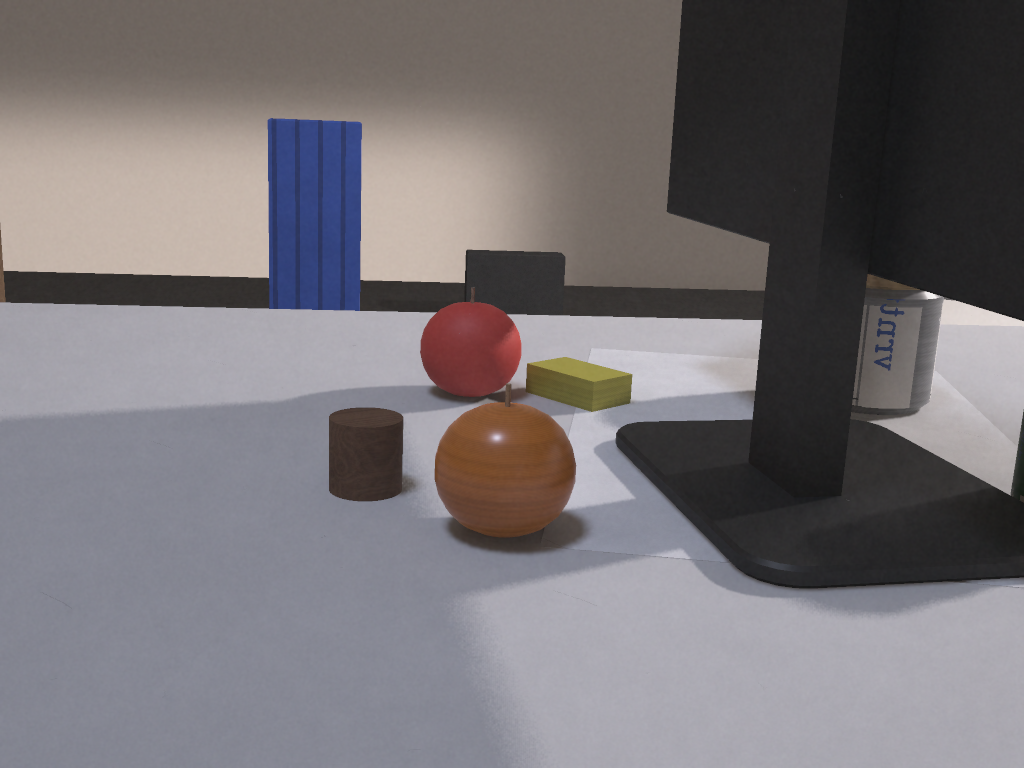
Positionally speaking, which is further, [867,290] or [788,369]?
[867,290]

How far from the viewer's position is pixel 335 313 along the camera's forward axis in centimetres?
101.7

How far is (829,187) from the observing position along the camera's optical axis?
0.516 m

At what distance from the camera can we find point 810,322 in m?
0.533

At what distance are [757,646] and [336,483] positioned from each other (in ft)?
0.744

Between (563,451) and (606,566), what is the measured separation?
0.173ft

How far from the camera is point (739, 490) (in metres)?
0.558

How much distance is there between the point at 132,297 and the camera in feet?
14.500

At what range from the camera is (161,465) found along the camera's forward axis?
0.590 meters

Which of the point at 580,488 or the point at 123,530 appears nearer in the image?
the point at 123,530

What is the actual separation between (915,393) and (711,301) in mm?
4216

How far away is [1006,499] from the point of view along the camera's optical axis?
0.562 m

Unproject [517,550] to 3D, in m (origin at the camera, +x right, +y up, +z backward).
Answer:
(0.002, -0.073, -0.499)

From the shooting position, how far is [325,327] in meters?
0.954

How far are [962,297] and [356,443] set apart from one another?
0.277m

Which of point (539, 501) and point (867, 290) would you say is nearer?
point (539, 501)

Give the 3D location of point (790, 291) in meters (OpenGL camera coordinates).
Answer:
(0.135, 0.045, -0.553)

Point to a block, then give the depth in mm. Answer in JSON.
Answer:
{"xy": [579, 383], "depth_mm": 731}
